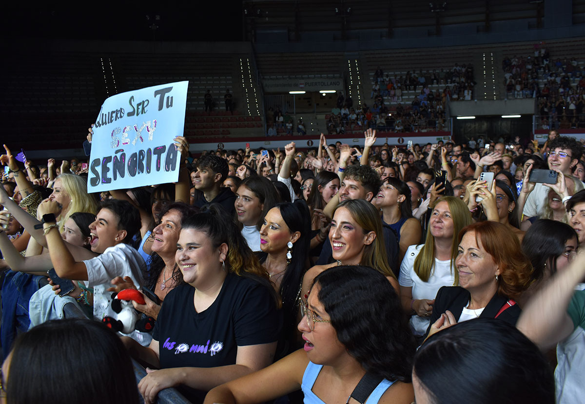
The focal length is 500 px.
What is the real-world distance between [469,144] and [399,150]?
11328 millimetres

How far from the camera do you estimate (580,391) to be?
1.92 meters

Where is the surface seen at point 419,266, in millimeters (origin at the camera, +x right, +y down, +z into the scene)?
(795, 407, 3125)

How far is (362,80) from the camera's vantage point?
27.0 m

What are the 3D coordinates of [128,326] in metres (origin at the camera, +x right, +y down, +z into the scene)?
(-0.75, 0.58, 2.30)

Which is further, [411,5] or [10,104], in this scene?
[411,5]

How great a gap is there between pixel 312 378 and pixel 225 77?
25.7 meters

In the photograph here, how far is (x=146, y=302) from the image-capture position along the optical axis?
8.09 ft

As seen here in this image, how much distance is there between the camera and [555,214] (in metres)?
4.15

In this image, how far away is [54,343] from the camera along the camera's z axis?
1.17 metres

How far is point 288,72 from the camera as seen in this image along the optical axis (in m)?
27.1

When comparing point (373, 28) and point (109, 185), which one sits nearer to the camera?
point (109, 185)

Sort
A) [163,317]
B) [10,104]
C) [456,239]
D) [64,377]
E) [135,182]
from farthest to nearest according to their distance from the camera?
[10,104]
[135,182]
[456,239]
[163,317]
[64,377]

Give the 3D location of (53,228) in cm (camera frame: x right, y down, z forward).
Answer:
(-127, 14, 265)

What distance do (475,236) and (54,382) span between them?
193 centimetres

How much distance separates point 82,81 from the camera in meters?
23.4

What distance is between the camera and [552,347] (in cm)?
184

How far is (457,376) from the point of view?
105 centimetres

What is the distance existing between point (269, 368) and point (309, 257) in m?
1.65

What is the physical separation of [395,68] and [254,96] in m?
8.09

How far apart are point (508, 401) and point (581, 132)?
22.6m

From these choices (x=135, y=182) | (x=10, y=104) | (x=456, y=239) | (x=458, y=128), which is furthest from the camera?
(x=458, y=128)

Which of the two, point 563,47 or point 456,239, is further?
point 563,47
